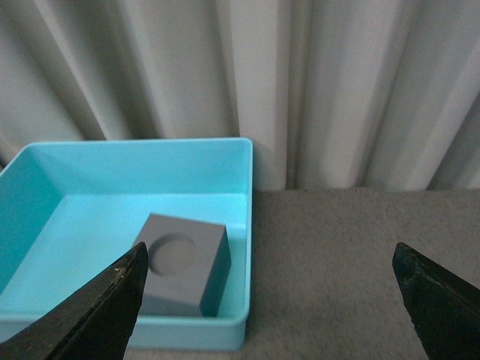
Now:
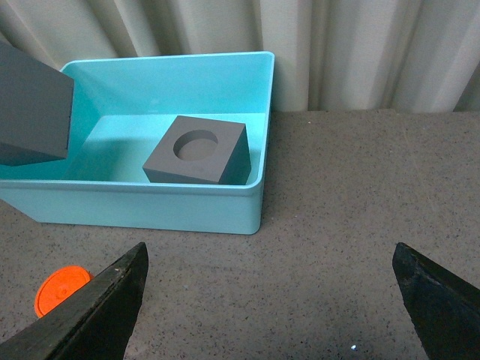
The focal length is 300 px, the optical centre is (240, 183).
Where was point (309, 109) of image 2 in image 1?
[287, 188]
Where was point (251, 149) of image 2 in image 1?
[231, 239]
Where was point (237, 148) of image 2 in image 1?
[218, 257]
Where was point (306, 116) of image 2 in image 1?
[285, 196]
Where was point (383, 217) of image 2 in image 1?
[375, 320]
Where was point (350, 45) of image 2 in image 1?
[327, 130]
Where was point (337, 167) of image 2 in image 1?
[321, 258]
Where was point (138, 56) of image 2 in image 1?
[106, 138]
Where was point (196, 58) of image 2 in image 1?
[168, 143]
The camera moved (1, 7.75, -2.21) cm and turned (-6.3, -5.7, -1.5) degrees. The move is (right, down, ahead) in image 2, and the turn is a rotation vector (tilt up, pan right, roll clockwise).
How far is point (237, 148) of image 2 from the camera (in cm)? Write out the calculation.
Same point in image 1: (218, 257)
Lens distortion: small
Corrected for the turn = (218, 257) rotated by (6.3, 5.7, 1.5) degrees = (247, 222)
Parallax in y = 222 - 148 = 74 px
Pixels from centre = 222 - 183 = 39 px
Depth = (focal length * move down - pixels from centre * move ahead) / parallax = (300 * 7.75 - 39 * (-2.21)) / 74 = (2325 - (-86.19)) / 74 = 2411.19 / 74 = 32.6 cm
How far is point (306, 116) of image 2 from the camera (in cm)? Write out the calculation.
Same point in image 1: (285, 196)
Lens distortion: small
Corrected for the turn = (285, 196) rotated by (6.3, 5.7, 1.5) degrees = (316, 164)
Parallax in y = 164 - 116 = 48 px
Pixels from centre = 164 - 183 = -19 px
Depth = (focal length * move down - pixels from centre * move ahead) / parallax = (300 * 7.75 - (-19) * (-2.21)) / 48 = (2325 - 41.99) / 48 = 2283.01 / 48 = 47.6 cm
